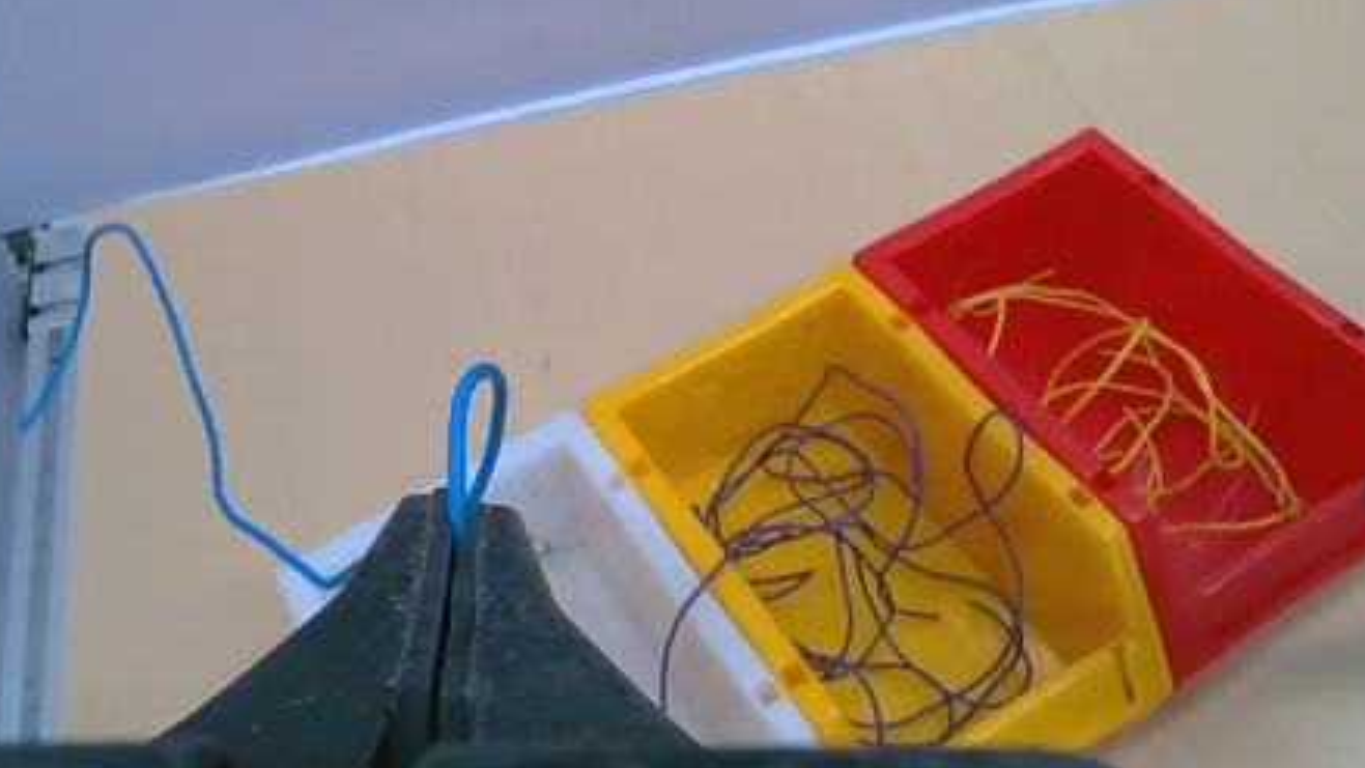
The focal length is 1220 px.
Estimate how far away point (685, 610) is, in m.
0.39
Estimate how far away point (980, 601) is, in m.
0.45
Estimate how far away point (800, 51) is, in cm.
64.0
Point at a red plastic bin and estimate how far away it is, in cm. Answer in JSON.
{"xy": [1083, 216], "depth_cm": 48.8}
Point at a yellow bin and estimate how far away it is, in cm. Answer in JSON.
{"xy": [682, 418], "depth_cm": 45.9}
